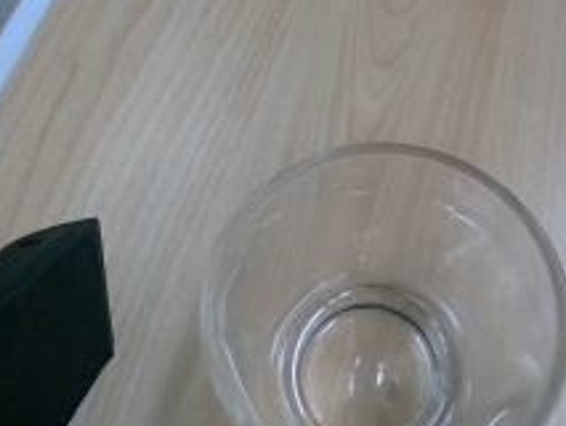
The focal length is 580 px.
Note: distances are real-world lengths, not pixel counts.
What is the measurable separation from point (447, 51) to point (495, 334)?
0.126m

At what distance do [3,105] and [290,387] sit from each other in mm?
172

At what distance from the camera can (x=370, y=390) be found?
18.9cm

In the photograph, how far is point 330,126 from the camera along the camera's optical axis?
237mm

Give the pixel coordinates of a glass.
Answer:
(386,318)

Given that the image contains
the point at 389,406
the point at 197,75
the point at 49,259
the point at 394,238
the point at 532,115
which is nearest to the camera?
the point at 49,259

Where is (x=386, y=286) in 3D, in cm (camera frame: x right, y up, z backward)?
(3.7, -2.6, -20.3)

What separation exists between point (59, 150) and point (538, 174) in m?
0.192

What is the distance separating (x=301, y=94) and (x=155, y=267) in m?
0.094

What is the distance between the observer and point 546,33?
0.821ft

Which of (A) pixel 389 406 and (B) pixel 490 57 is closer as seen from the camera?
(A) pixel 389 406

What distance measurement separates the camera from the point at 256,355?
19.8 centimetres

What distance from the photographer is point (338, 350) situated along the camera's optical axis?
7.70 inches

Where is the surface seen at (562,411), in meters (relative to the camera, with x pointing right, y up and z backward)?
(0.092, -0.065, -0.181)

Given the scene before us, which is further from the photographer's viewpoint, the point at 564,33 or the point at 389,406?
the point at 564,33

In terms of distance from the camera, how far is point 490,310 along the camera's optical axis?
196 mm

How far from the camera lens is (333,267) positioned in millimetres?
208

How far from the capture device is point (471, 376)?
7.35 inches
